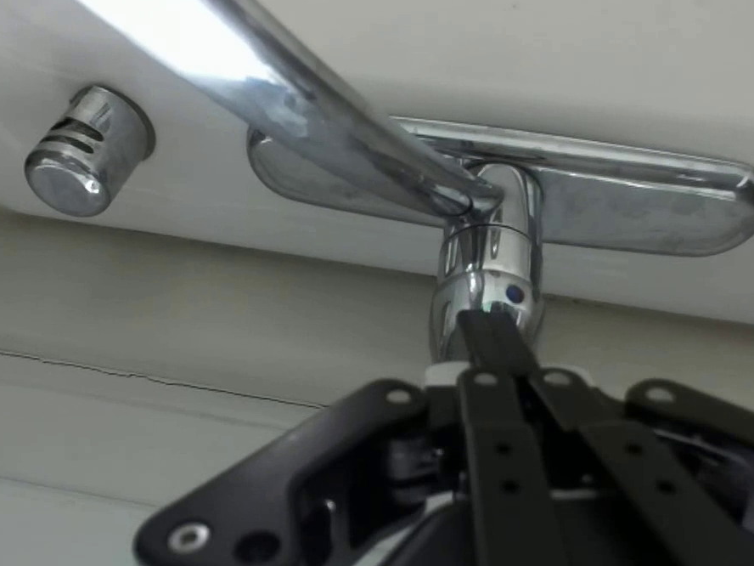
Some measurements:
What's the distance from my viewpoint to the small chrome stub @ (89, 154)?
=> 0.297 m
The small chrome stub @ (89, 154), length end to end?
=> 0.068 m
